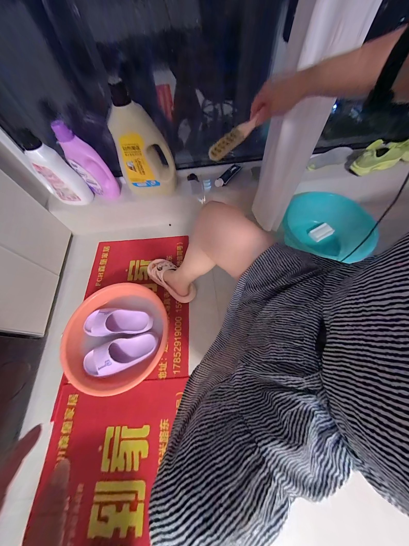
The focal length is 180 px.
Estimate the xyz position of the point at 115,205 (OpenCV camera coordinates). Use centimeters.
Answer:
(-44.9, -33.8, 88.7)

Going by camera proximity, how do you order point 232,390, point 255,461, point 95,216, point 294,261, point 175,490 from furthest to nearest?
point 95,216, point 294,261, point 232,390, point 255,461, point 175,490

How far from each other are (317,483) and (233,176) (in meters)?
0.973

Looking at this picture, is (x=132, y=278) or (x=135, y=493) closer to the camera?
(x=135, y=493)

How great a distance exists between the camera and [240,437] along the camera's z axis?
10.55 inches

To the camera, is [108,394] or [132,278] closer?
[108,394]

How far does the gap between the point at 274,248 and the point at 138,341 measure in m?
0.552

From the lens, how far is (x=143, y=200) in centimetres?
87.1

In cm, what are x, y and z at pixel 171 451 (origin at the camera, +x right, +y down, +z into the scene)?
(-5.0, 26.6, 26.3)

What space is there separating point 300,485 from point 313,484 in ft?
0.092

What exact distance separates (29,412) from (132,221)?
89.8 centimetres

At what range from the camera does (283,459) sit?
0.260m

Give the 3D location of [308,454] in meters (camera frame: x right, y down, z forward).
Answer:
(0.166, 0.288, 0.279)

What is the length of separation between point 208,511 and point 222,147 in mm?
681

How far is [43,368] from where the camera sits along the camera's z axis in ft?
2.563

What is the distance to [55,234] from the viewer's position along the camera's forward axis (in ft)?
2.867

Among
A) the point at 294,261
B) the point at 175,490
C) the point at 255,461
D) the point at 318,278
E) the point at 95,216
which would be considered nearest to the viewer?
the point at 175,490

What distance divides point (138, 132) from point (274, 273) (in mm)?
686

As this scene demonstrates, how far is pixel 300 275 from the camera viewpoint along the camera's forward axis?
0.401 m

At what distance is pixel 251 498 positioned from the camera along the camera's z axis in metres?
0.220

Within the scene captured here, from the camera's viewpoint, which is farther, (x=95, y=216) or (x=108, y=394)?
(x=95, y=216)

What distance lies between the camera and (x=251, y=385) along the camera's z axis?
33.9 centimetres

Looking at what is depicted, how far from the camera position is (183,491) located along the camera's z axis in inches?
8.69
